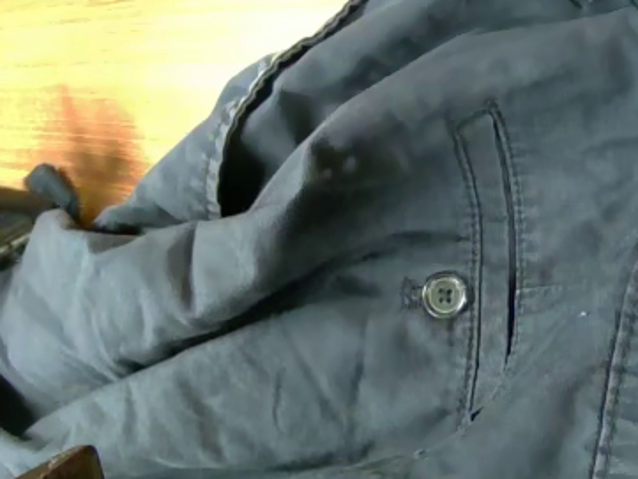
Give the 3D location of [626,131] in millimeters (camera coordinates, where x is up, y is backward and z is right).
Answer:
(34, -168, 95)

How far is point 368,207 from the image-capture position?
20.9 centimetres

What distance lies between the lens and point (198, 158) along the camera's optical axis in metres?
0.254

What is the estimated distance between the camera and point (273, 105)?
23.0 centimetres

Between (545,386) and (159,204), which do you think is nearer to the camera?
(545,386)

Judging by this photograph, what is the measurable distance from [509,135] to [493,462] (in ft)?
0.347

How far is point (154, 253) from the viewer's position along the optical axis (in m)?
0.252

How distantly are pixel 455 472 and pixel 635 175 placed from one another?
0.110m

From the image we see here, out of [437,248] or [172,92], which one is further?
[172,92]

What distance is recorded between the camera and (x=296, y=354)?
0.734 feet

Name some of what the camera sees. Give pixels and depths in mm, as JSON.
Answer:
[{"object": "buttoned pocket", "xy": [448, 292], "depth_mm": 197}]

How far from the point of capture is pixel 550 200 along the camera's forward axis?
0.586 feet

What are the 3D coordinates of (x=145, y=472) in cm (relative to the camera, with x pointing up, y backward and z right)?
(-10.2, -25.7, -7.5)

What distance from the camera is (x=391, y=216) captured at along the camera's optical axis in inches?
8.19

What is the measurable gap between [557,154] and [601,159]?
1.4 centimetres

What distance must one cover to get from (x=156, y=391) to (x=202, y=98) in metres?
0.140

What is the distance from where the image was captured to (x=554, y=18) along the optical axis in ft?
0.603

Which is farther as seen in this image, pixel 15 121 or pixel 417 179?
pixel 15 121
